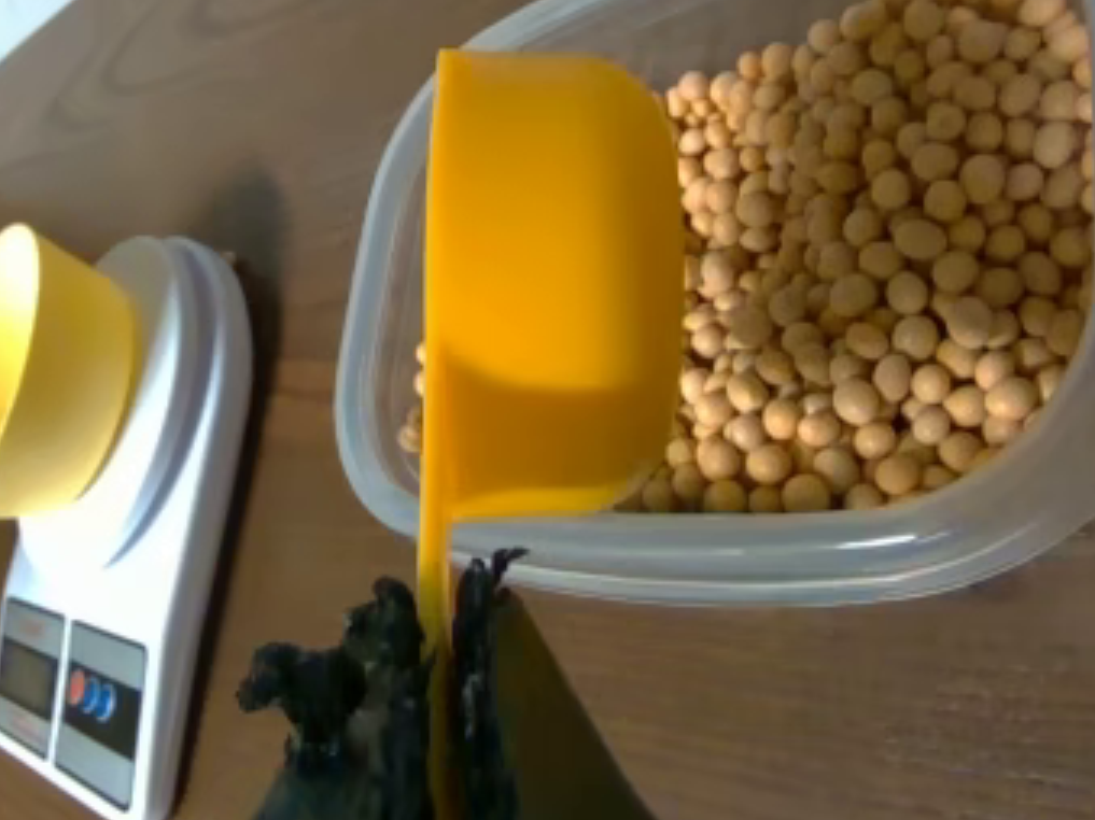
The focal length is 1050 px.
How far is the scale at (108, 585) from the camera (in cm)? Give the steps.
Actual span ≈ 21.2 cm
Edges: (70, 793), (175, 241)
Span in the image = √((175 - 70)² + (793 - 241)²) = 562 px
Distance = focal length × actual span / span in the image = 1050 × 21.2 / 562 = 39.6 cm
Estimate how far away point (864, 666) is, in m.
0.20
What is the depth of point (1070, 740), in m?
0.17
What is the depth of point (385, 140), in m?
0.39
